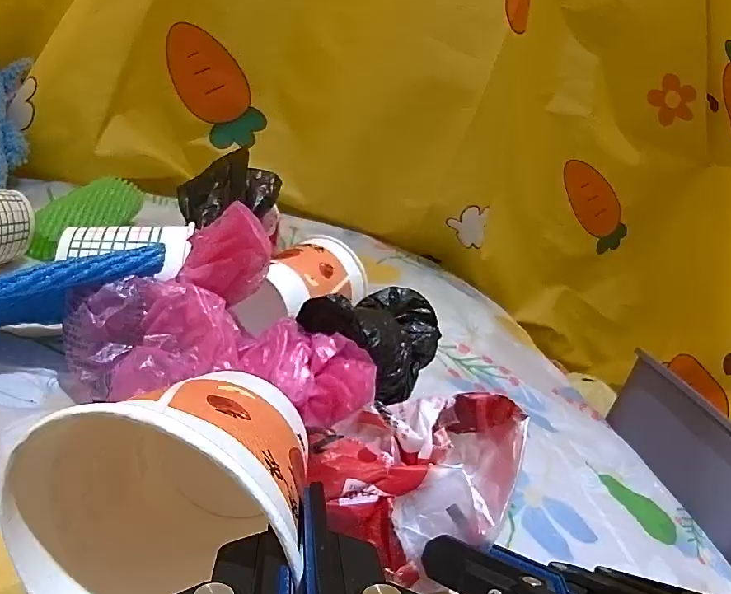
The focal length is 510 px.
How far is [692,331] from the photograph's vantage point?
0.663m

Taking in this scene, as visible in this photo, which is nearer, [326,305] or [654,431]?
[326,305]

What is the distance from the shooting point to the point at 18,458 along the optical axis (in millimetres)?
93

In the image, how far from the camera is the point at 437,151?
1.786 feet

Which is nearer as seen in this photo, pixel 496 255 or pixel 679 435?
pixel 679 435

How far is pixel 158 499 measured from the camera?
13.3 centimetres

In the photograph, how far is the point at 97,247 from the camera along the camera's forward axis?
9.78 inches

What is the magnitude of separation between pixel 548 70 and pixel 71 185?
613 mm

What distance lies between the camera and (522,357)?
0.497 metres

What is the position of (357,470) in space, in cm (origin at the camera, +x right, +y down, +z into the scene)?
(-0.2, 6.3, 17.5)

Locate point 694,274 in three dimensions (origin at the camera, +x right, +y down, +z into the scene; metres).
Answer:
(0.533, -0.058, 0.686)

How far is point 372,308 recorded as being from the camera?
288 mm

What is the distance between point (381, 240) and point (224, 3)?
343mm

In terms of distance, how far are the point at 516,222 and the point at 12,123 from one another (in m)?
0.621

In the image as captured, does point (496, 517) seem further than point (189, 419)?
Yes

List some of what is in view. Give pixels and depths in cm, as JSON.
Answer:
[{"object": "grey bin", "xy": [683, 421], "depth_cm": 39.0}, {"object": "orange-and-white paper cup", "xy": [138, 479], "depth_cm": 13.1}, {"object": "yellow carrot curtain", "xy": [386, 58], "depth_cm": 50.5}, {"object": "bag", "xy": [436, 462], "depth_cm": 18.4}]

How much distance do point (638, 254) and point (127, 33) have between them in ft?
2.540

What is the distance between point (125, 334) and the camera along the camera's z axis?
0.667ft
